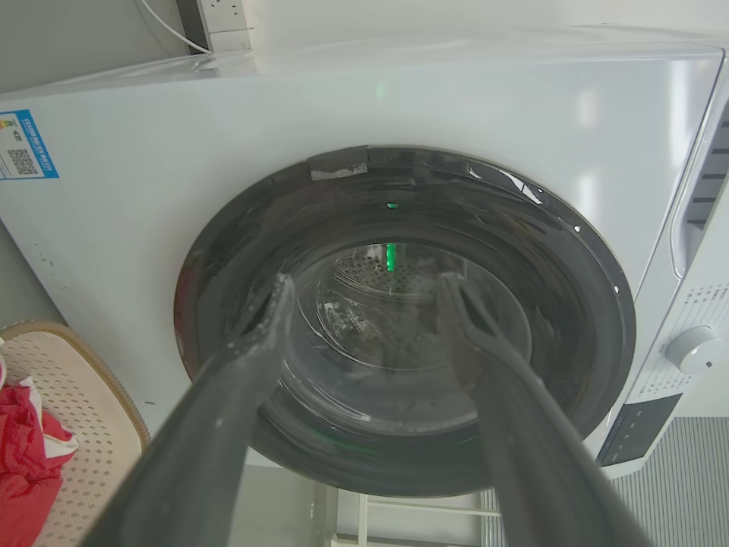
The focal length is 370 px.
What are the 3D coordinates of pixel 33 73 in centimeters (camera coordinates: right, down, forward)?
(-45.7, -27.6, 49.0)

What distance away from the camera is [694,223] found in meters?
0.320

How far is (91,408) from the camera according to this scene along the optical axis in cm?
46.8

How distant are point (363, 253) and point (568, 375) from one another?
0.836 ft

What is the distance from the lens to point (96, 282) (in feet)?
1.512

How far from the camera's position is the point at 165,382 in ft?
1.822

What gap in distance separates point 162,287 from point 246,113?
244mm

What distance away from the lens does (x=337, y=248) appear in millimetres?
358

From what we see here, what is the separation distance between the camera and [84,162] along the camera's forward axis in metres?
0.366

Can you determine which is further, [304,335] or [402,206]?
[304,335]

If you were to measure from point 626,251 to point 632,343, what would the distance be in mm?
93

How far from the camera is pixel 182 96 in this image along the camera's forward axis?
314 mm

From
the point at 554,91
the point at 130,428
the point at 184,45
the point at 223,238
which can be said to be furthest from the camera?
the point at 184,45

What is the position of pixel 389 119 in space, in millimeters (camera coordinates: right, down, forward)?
(20, -125, 295)

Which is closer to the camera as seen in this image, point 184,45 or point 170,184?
point 170,184

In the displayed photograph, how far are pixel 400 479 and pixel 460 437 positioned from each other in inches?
4.38

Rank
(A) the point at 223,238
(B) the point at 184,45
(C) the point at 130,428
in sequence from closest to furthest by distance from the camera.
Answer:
(A) the point at 223,238, (C) the point at 130,428, (B) the point at 184,45

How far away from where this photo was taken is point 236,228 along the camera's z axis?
0.338 metres

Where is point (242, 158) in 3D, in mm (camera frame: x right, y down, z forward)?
(-110, -105, 334)

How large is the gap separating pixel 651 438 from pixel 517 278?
0.388 m

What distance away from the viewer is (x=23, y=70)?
476mm

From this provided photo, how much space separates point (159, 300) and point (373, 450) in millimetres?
344

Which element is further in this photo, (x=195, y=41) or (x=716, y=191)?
(x=195, y=41)
